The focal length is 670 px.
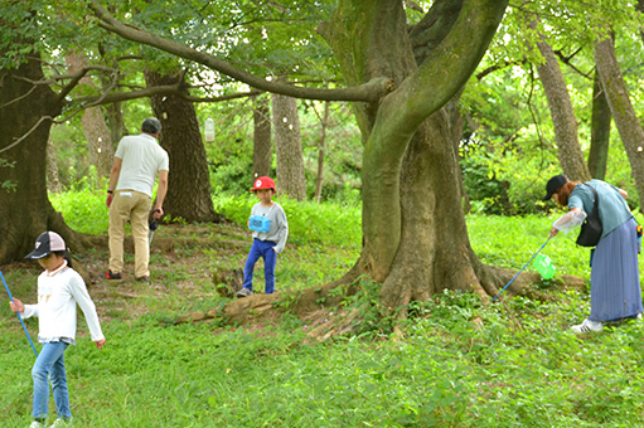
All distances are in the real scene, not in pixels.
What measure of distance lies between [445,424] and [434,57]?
10.9 ft

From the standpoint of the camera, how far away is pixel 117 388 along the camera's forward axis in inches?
209

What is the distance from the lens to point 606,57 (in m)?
15.1

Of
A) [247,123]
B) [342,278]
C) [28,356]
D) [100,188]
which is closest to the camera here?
[28,356]

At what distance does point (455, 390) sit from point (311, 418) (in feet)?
2.98

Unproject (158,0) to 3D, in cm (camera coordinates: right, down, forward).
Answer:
(-197, -256, 799)

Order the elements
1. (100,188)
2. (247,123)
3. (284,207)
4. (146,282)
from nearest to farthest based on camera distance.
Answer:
(146,282)
(284,207)
(100,188)
(247,123)

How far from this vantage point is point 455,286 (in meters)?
6.82

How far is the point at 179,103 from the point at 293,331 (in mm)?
7072

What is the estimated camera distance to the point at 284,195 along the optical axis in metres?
16.9

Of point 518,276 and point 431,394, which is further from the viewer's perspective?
point 518,276

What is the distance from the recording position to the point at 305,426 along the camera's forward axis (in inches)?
161

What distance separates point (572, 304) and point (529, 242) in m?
4.75

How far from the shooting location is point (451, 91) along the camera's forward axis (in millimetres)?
5833

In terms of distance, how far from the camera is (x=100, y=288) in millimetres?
8512

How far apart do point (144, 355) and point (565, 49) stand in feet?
33.2

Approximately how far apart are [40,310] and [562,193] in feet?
16.5

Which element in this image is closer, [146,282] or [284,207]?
[146,282]

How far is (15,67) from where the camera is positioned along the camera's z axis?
8.75 metres

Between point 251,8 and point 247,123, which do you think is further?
point 247,123

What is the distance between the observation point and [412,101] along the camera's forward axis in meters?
5.99

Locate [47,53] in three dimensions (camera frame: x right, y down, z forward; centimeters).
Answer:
(-389, -227, 942)

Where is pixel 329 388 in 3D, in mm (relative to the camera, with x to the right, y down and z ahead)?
(50, 1149, 4388)
